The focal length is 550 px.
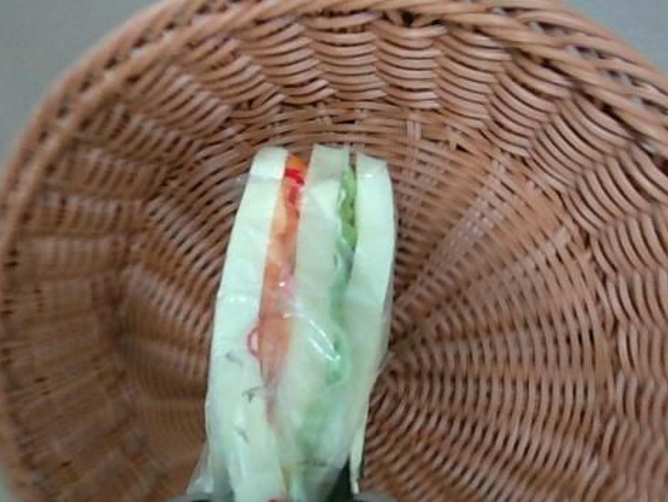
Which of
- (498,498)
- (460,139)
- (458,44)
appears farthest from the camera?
(498,498)

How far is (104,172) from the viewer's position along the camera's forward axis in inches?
8.54

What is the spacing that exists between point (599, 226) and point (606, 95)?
0.055 metres

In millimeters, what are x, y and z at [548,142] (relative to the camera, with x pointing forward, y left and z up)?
(196, -75, 38)

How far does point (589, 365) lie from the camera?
21.8cm

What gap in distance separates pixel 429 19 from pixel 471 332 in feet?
0.397

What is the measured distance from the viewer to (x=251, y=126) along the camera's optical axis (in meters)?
0.227

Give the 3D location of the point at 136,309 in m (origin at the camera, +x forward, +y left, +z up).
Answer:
(0.249, 0.090, -0.027)

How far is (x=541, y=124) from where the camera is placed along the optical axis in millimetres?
192

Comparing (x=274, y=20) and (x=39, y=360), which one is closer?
(x=274, y=20)

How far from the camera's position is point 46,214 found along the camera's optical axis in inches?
8.38

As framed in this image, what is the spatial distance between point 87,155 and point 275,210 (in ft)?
0.345

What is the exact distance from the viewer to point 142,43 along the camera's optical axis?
0.186 metres

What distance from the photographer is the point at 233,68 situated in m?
0.201

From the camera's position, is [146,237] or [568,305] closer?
[568,305]

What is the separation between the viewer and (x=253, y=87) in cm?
21.1

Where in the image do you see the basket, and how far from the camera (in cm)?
(559, 230), 21.3 cm

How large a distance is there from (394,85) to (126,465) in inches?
8.09

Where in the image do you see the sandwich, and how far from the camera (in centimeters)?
(302,372), 12.5 centimeters
